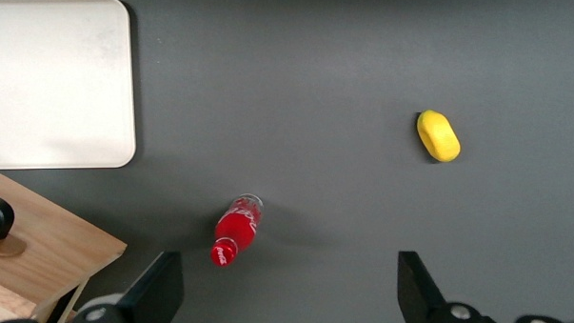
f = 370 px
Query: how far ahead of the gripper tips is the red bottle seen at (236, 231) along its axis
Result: About 29.8 centimeters.
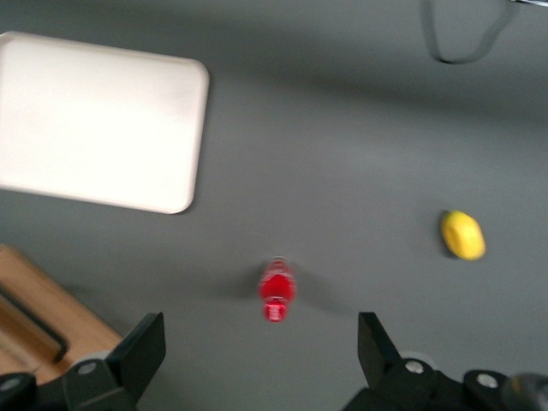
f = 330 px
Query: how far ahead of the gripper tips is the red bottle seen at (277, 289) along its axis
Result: About 29.8 centimeters.
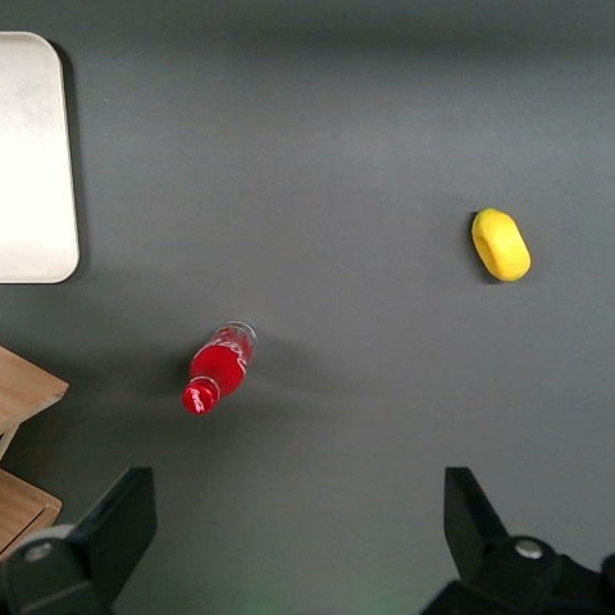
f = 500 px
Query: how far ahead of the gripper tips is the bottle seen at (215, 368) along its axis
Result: About 29.8 centimeters.
